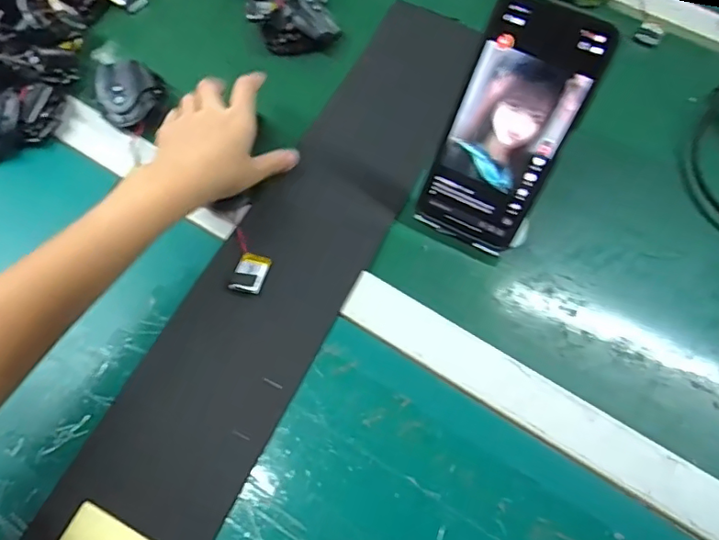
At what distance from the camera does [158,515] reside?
349mm

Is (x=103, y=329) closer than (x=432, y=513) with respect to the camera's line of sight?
No

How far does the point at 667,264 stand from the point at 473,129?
0.20 meters

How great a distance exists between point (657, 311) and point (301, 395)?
281 mm

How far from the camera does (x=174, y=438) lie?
369 millimetres

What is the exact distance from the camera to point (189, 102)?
417mm

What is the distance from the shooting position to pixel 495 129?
1.259 ft

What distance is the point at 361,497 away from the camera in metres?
0.35

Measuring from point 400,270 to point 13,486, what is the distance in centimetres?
30.5

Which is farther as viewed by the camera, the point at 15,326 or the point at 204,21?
the point at 204,21

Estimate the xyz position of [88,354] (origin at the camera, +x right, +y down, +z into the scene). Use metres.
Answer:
(-0.197, 0.062, 0.391)

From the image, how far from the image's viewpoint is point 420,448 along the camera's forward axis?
14.43 inches

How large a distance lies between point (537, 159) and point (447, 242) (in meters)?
0.10

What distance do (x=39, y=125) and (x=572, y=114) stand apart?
0.43 meters

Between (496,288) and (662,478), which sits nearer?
(662,478)

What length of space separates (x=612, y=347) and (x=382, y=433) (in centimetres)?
18.5

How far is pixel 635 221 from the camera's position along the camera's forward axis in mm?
449

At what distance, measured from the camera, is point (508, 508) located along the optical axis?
0.35 metres

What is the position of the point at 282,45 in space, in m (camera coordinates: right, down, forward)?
(-0.075, -0.219, 0.520)

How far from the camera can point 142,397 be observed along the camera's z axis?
14.84 inches

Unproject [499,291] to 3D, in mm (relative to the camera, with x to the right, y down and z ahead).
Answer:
(111, 17, 424)

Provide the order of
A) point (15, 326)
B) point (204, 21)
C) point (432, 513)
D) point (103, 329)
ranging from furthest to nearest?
point (204, 21), point (103, 329), point (432, 513), point (15, 326)

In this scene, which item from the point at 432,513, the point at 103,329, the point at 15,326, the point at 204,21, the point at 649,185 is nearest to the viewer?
the point at 15,326
